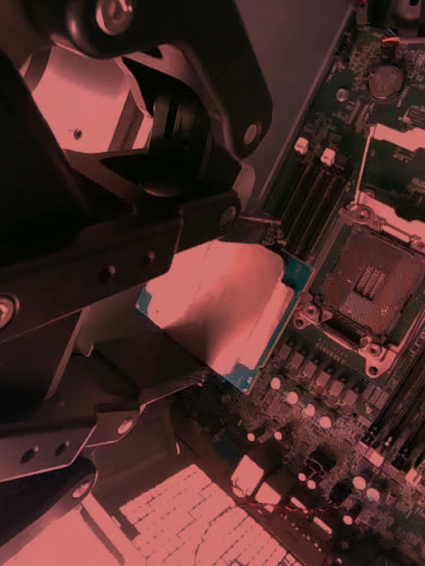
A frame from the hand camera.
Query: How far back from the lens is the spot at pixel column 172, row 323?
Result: ~15.8 centimeters
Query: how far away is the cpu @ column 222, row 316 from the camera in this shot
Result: ~15.5 centimeters
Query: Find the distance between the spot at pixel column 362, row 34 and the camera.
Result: ~29.3 centimeters
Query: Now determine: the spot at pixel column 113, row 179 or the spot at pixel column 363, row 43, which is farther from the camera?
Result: the spot at pixel column 363, row 43
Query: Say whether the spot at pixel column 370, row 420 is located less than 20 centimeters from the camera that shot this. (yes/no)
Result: no
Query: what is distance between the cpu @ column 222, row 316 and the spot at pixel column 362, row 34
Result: ~23.9 centimeters
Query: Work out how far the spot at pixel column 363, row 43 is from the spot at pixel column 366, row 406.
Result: ~23.2 centimeters
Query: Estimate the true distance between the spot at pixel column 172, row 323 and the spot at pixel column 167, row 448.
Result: ~18.3 centimeters
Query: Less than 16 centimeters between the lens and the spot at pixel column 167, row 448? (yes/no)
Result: no
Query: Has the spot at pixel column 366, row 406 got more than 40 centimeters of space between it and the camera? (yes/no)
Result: no
